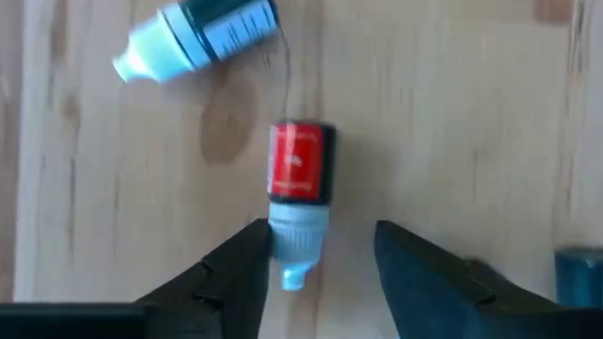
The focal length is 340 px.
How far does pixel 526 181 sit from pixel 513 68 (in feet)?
0.116

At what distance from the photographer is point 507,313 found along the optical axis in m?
0.054

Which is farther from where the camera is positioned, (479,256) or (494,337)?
(479,256)

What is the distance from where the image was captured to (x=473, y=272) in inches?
2.83

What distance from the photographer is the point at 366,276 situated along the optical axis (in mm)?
105

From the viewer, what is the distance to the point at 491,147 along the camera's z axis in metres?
0.107

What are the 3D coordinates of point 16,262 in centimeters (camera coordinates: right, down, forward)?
(-8.8, 2.9, 10.2)

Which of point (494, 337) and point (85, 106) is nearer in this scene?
point (494, 337)

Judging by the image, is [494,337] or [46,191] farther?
[46,191]

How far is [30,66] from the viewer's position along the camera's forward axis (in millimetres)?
102

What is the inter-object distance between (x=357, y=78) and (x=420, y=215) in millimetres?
47

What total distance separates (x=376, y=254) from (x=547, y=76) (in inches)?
3.06

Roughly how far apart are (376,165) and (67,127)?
95 millimetres

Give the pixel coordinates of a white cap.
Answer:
[159, 48]

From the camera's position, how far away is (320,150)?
8.6 cm

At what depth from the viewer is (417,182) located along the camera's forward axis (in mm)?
106

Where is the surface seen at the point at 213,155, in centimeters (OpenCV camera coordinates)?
(-2.7, -0.4, 10.4)

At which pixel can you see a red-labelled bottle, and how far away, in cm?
[297, 169], 8.5 cm

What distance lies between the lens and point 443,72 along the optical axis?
106 mm
